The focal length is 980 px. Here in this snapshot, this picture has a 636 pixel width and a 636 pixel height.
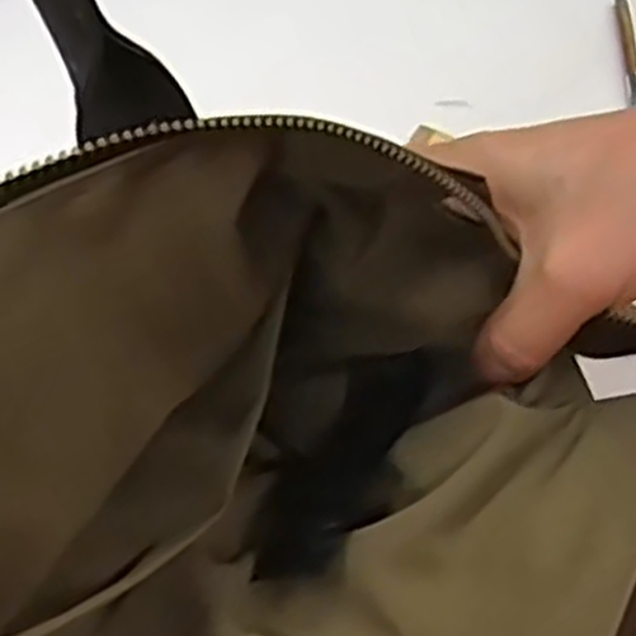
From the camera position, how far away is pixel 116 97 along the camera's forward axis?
24.3 centimetres

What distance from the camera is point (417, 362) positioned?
324 mm

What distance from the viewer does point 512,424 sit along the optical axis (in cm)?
28.5

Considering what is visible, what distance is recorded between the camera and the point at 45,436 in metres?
0.239

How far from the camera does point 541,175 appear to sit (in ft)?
0.863

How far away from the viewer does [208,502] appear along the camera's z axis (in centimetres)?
27.1

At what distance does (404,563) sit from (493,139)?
4.88 inches

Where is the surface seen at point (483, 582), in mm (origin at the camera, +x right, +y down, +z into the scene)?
(48, 77, 284)

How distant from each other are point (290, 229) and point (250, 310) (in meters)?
0.025

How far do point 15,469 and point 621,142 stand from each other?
17.0cm

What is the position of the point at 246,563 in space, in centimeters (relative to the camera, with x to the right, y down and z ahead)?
(-2.0, 7.4, 30.6)

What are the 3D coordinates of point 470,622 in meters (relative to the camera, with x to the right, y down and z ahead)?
(0.043, 0.086, 0.275)

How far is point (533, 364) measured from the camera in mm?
279

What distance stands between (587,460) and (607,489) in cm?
1.4

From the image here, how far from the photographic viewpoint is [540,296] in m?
0.265

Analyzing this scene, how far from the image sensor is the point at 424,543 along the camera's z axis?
28.3 centimetres
